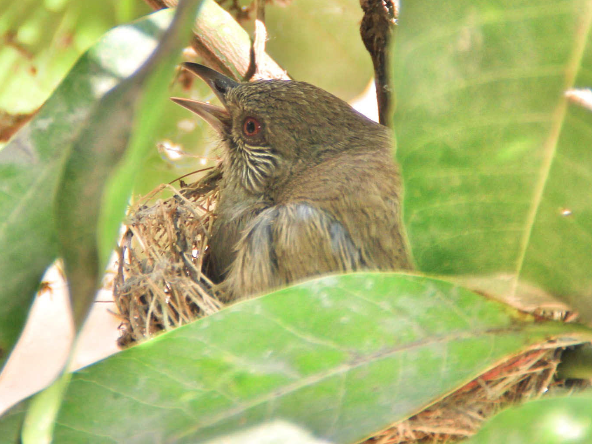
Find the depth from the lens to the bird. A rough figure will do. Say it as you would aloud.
twenty-three centimetres
